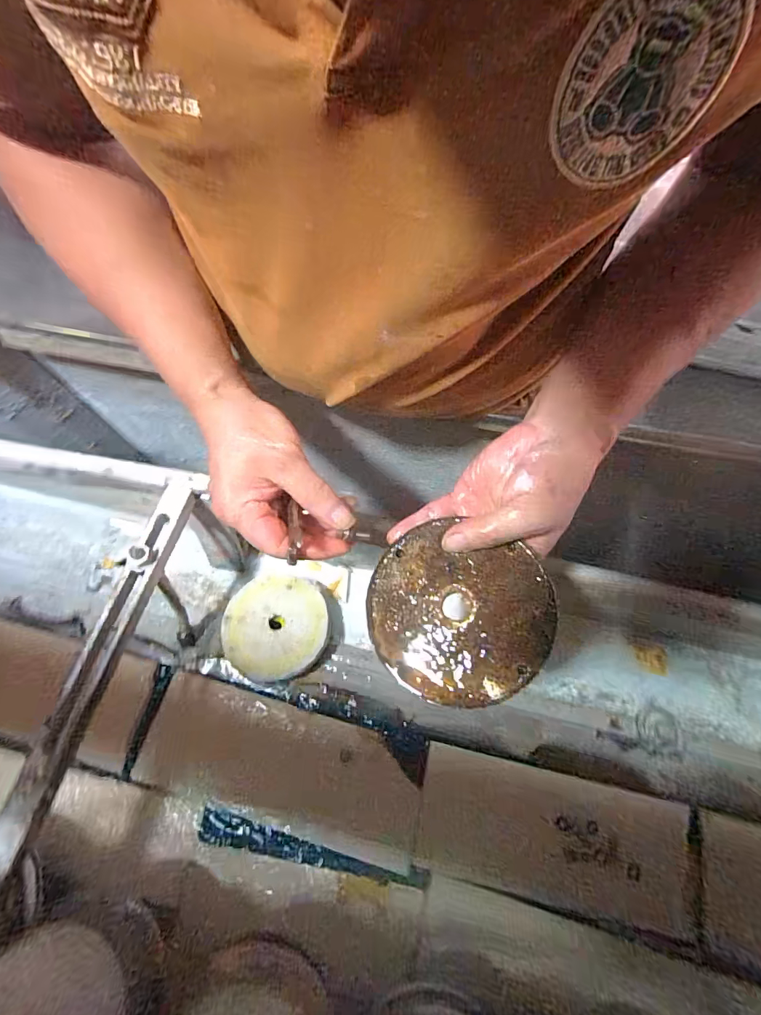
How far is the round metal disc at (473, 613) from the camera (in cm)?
29.6
